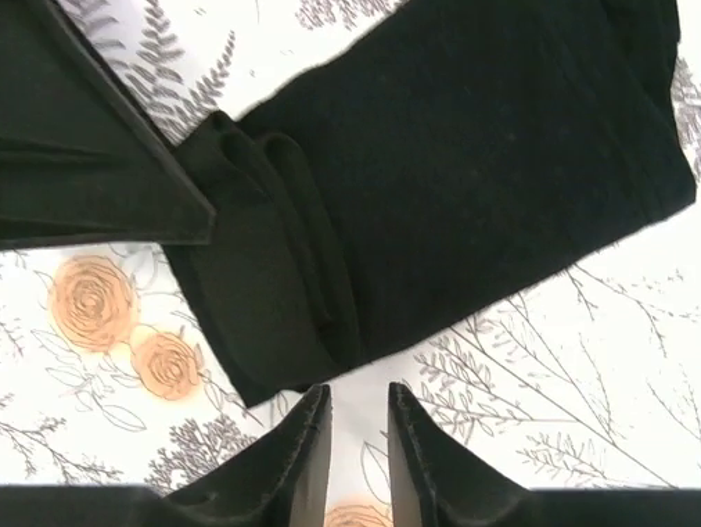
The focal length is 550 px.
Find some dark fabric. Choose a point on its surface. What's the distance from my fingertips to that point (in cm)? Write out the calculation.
Where the fingertips would meet: at (358, 398), depth ~ 14.9 cm
Dark fabric: at (488, 140), depth ~ 18.6 cm
Ahead = object depth - fingertip depth = 18.6 - 14.9 = 3.7 cm
Right of the fingertips ~ 4.4 cm
Down from the fingertips ~ -8.3 cm
Total distance = sqrt(ahead**2 + right**2 + down**2) = sqrt(3.7**2 + 4.4**2 + (-8.3)**2) = 10.1 cm
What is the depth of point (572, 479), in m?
0.198
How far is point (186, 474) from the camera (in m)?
0.222
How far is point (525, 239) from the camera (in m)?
0.189
